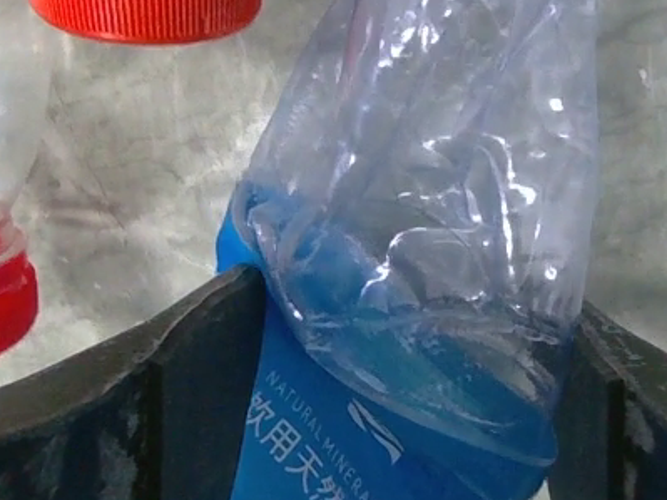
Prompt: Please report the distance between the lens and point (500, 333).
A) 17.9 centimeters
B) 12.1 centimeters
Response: B

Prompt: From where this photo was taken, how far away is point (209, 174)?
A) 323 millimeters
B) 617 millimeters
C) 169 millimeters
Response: C

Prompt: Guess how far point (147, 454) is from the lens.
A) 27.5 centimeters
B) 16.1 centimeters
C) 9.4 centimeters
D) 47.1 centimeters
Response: C

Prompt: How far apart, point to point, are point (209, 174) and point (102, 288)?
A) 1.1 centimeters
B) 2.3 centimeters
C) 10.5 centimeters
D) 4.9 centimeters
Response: D

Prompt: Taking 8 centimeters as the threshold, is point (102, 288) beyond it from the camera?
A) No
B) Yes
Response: B

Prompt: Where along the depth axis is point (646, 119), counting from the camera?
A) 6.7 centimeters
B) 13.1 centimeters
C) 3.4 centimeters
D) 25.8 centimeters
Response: B

